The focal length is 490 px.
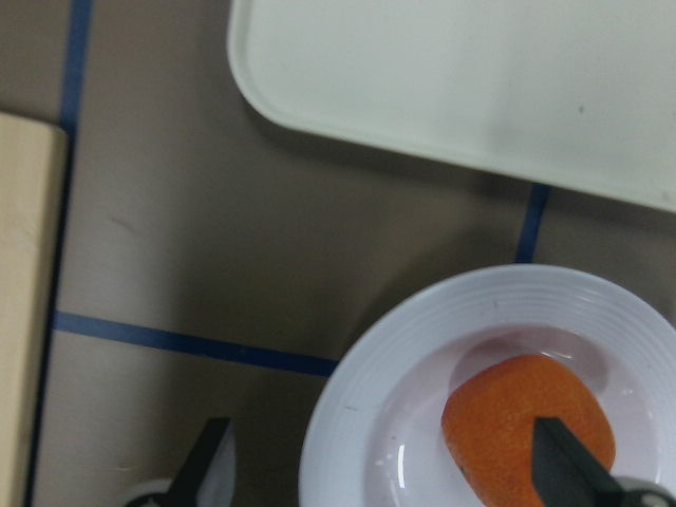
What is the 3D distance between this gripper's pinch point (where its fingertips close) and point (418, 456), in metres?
0.12

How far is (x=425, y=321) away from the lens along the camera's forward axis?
0.23 m

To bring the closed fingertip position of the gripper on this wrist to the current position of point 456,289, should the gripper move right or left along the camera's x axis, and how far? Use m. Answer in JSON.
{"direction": "right", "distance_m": 0.042}

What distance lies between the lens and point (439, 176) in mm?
256

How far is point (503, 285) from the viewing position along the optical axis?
233mm

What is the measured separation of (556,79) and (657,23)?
61 mm

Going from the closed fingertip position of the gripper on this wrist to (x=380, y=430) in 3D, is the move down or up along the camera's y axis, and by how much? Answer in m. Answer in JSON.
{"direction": "down", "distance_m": 0.031}

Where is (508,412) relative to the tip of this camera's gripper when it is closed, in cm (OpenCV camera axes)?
(6.4, 1.4, 6.3)

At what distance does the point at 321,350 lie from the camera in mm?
265

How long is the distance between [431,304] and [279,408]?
104 millimetres

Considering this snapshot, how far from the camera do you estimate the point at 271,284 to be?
10.14 inches

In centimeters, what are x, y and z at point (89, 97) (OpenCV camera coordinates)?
(-12.3, -7.7, 23.8)

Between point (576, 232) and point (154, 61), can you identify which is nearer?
point (154, 61)

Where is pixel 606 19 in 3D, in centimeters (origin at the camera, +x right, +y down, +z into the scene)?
(13.6, -12.1, 25.0)

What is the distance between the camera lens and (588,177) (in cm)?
26.0

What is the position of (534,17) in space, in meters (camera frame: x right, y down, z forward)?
(0.098, -0.120, 0.246)

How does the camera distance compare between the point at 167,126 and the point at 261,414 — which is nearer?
the point at 167,126

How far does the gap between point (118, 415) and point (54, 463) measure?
44 mm

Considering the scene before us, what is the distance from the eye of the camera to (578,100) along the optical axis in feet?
0.83

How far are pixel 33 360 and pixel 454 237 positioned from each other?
22.6 cm

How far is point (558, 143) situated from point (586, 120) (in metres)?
0.02

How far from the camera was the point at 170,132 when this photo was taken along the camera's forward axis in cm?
24.3

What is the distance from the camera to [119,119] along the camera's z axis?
24.1cm

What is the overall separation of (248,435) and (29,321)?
0.13 m
